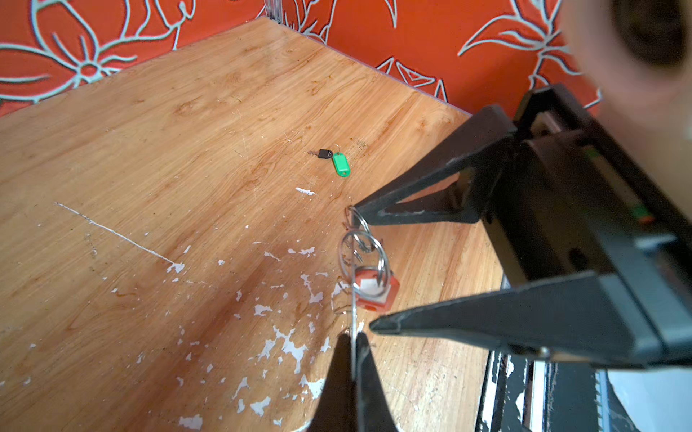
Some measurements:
How far is the green-tagged key at (x=340, y=164) from my fingertips? Tell me briefly.
Answer:
Measured at the fingertips, my distance to the green-tagged key at (x=340, y=164) is 324 mm.
